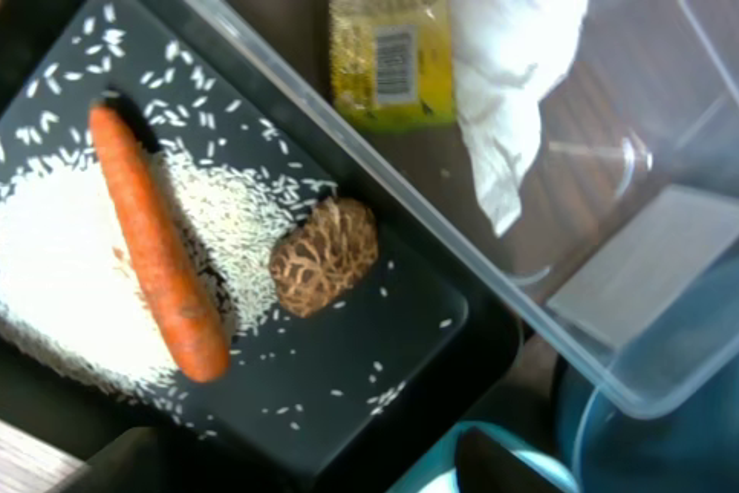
Image-space vertical direction needed to move the black tray at [279, 490] onto the carrot at [184, 308]: up or down?
Options: up | down
Answer:
up
Is the carrot at [184, 308] too wide for fingers limited to a 4 cm opening?
Options: No | Yes
Answer:
No
